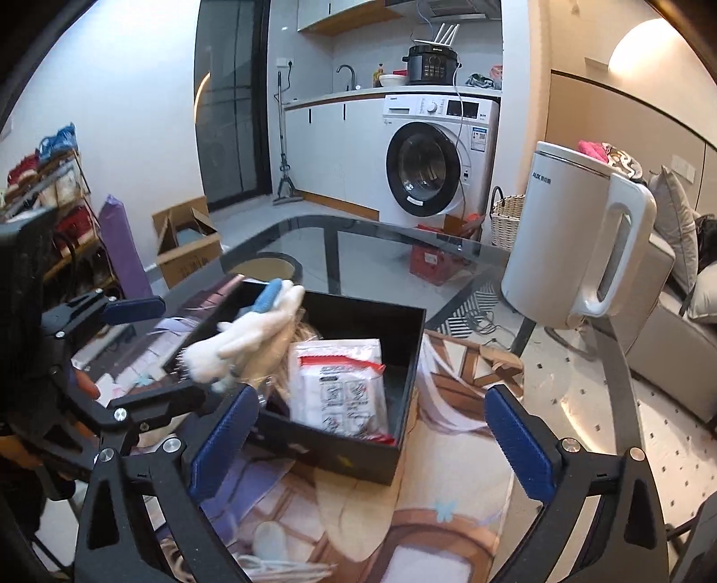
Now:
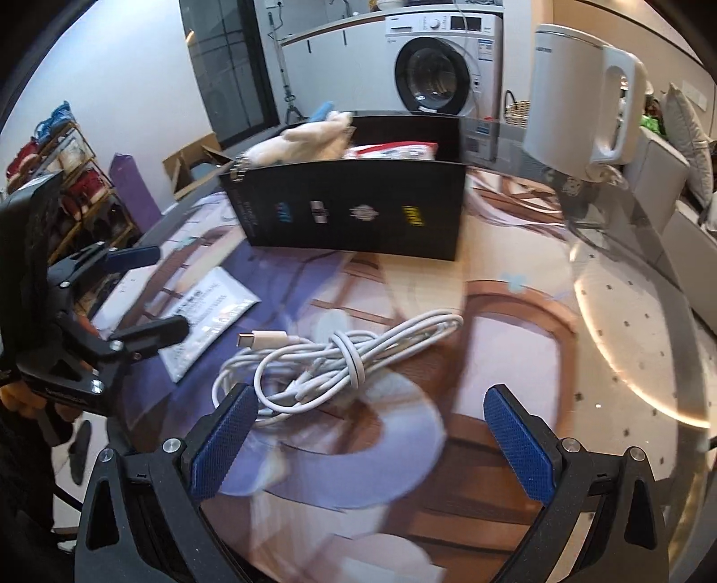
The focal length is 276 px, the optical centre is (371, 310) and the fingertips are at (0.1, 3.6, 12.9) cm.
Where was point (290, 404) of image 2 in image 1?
out of view
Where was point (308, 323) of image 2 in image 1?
[250, 531]
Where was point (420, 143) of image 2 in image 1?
[368, 349]
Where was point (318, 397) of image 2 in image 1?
out of view
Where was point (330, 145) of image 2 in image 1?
[273, 343]
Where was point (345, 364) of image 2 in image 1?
out of view
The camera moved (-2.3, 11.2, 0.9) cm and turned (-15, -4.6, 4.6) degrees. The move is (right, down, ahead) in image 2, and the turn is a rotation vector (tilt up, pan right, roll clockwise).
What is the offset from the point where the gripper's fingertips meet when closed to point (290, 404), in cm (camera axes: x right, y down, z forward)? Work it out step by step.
Same point in image 1: out of view, so can't triangulate
Depth by eye: about 12.8 cm
Right of the camera: about -4.1 cm
Down from the camera: about 4.7 cm
Offset = (right, down, depth) - fingertips = (-4.1, 4.7, 12.8) - (0.1, 3.6, 12.9) = (-4.2, 1.1, -0.1) cm
Would closing now pinch that exact spot? maybe
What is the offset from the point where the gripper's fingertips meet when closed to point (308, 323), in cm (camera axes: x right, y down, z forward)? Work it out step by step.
Same point in image 1: (250, 531)
Lens distortion: too large to triangulate
Depth by eye: about 16.7 cm
Right of the camera = (x - centre x) * depth / focal length = (308 - 371) * 16.7 / 276 = -3.8 cm
Down from the camera = (y - centre y) * depth / focal length = (323 - 310) * 16.7 / 276 = 0.8 cm
Offset = (right, down, depth) - fingertips = (-3.8, 0.8, 16.7) - (0.1, 3.6, 12.9) = (-3.9, -2.8, 3.8) cm
Would closing now pinch that exact spot? no
